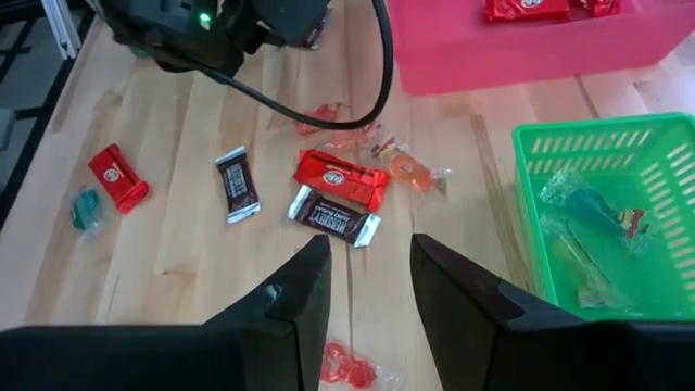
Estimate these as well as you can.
<question>Work out how far the gripper fingertips are from the red candy near (351, 180).</question>
<answer>19.5 centimetres</answer>
<question>Work out how far the gripper fingertips are from the dark wrapper near (317, 212).</question>
<answer>19.5 centimetres</answer>
<question>Work out how far the gripper fingertips are from the green basket near (631, 152).</question>
<answer>25.2 centimetres</answer>
